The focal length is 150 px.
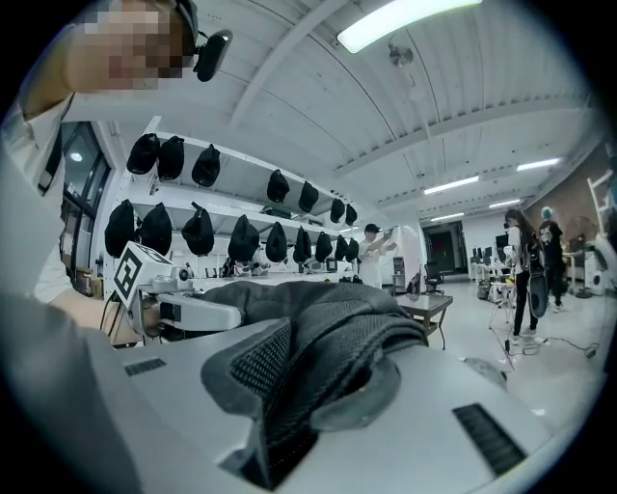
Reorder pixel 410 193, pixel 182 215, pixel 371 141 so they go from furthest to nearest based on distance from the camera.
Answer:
pixel 410 193 → pixel 371 141 → pixel 182 215

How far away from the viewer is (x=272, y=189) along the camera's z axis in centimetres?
94.6

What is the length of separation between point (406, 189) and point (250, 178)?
12.363 feet

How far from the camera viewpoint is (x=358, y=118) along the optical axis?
1455mm

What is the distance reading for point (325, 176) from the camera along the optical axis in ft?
8.662

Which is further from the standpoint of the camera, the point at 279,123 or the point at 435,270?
the point at 435,270

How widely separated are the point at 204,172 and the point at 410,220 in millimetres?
5383

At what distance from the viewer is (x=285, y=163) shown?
7.668 feet

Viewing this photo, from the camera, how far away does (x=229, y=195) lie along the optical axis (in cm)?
130.9

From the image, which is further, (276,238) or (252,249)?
(276,238)

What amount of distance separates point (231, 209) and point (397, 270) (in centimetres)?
481.9

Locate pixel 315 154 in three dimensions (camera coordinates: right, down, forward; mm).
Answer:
(150, -1548, 2181)

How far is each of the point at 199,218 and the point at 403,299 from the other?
2.008m

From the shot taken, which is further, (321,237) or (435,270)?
(435,270)

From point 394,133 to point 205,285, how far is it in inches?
108.76

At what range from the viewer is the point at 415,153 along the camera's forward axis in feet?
6.332

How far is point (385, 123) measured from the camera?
146.2 centimetres

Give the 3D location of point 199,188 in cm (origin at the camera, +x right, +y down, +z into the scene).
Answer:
(-99.6, -54.6, 111.0)

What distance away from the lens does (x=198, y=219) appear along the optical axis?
61.4 centimetres

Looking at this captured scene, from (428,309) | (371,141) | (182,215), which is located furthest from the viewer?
(371,141)

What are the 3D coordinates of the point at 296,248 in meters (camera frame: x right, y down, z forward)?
(-0.075, 0.006, 1.055)

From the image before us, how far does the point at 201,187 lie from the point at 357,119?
2004 mm

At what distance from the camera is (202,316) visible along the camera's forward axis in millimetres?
121
